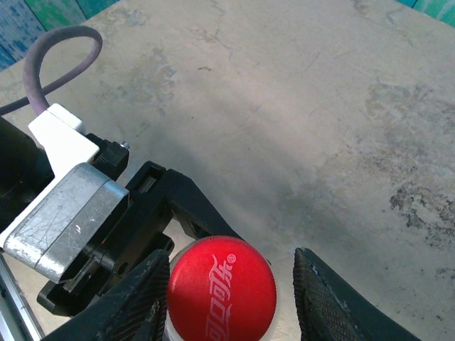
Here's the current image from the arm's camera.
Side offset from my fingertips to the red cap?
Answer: left by 0.3 cm
